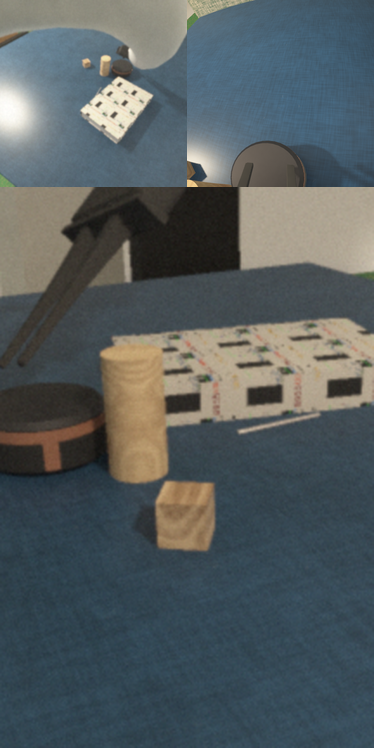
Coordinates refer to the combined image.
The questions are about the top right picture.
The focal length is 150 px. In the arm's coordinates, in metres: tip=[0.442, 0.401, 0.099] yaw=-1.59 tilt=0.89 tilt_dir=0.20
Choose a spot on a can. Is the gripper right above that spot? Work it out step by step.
Can: at (268, 165)
Spot straight below the gripper: (276, 167)
Error right in the image ≈ -0.009 m
Error up in the image ≈ 0.002 m
Image right, in the arm's axes = (cos(yaw), sin(yaw)) = (cos(-1.59), sin(-1.59)) = (-0.019, -1.000)
Image up, in the arm's axes = (-sin(yaw), cos(yaw)) = (1.000, -0.019)
Move = error right · image right + error up · image up = -0.009 · (-0.019, -1.000) + 0.002 · (1.000, -0.019) = (0.002, 0.009) m
Target = tip + move = (0.442, 0.401) + (0.002, 0.009) = (0.444, 0.410) m
Length of the move = √(0.002² + 0.009²) = 0.009 m
Lined up (within 0.02 m)? 0.009 < 0.02, so yes
